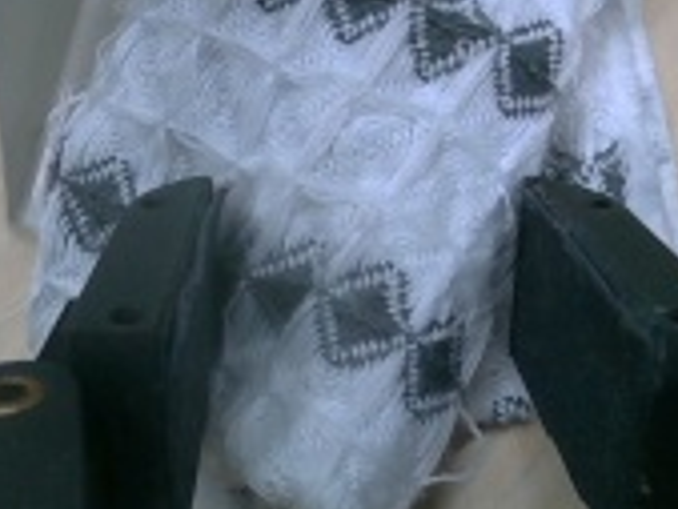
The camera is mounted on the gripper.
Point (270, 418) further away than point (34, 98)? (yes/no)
no
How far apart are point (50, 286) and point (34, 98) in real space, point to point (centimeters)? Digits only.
3.8
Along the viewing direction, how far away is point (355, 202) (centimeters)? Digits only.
9.0
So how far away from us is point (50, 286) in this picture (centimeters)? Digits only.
9.8
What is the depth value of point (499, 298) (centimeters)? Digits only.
9.4
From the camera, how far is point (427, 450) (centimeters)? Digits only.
8.7
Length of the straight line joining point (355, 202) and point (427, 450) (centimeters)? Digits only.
2.6
